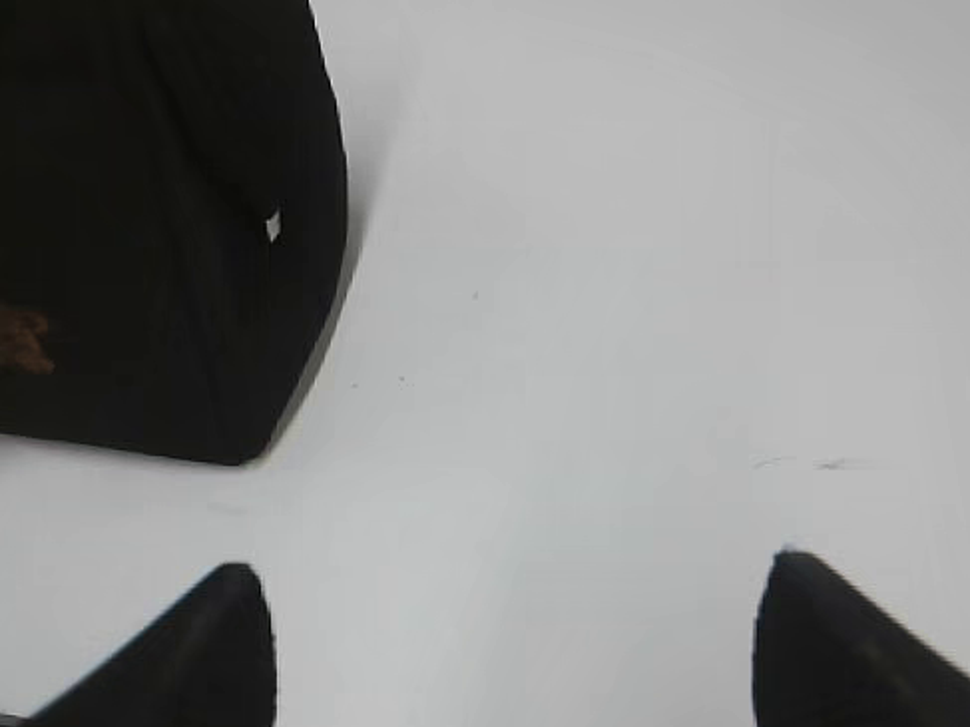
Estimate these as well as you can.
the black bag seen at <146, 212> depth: 29.7 centimeters
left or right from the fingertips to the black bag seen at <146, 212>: left
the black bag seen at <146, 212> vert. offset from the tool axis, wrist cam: up by 1.1 centimeters
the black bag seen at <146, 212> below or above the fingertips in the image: above
